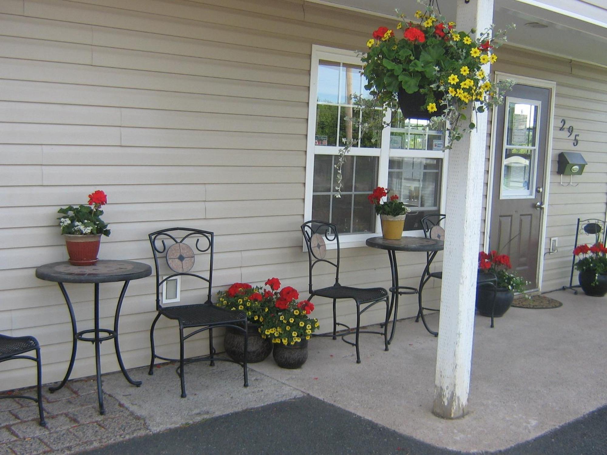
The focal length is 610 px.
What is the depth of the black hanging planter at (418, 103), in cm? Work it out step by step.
Opposite edges: (397, 102), (444, 107)
Real span ≈ 22.4 cm
Span in pixels = √((444 − 397)² + (107 − 102)²) = 47 px
Distance = focal length × real span / span in pixels = 610 × 22.4 / 47 = 290.7 cm
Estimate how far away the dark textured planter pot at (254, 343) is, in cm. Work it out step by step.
Opposite edges: (223, 344), (272, 344)
Real span ≈ 30.6 cm
Span in pixels = 272 − 223 = 49 px
Distance = focal length × real span / span in pixels = 610 × 30.6 / 49 = 380.9 cm
